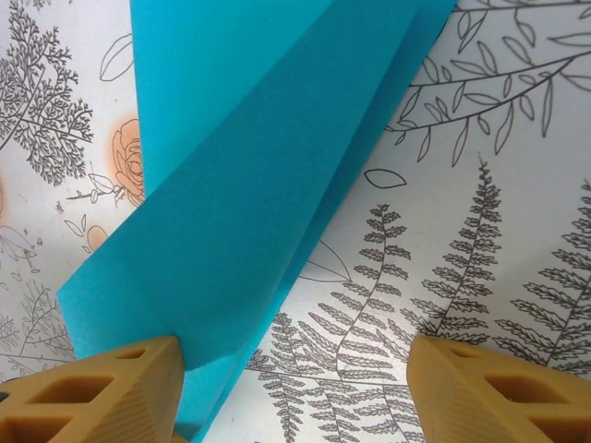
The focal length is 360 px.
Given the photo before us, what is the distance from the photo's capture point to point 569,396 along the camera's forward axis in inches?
2.47

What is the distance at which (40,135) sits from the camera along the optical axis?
0.13 m

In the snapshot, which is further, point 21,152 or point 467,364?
point 21,152

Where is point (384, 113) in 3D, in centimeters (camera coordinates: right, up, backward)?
(1.9, 2.3, -7.7)

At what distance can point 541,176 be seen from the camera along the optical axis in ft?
0.23

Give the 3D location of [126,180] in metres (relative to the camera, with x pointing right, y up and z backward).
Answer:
(-0.056, 0.013, -0.119)

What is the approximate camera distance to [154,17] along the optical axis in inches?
3.52

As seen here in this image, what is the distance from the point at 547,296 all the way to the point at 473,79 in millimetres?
47

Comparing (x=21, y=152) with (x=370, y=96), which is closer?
(x=370, y=96)

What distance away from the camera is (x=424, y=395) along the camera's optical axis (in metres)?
0.09

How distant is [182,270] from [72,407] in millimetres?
34

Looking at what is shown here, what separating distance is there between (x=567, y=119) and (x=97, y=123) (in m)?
0.13

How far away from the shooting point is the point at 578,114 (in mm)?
64

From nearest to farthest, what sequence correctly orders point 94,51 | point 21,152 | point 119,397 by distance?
point 119,397
point 94,51
point 21,152

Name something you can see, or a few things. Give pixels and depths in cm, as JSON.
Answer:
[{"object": "paper", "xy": [240, 184], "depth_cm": 8.0}]

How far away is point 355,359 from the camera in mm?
101

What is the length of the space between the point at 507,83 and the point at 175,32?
2.92 inches

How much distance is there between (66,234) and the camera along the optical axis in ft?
0.47
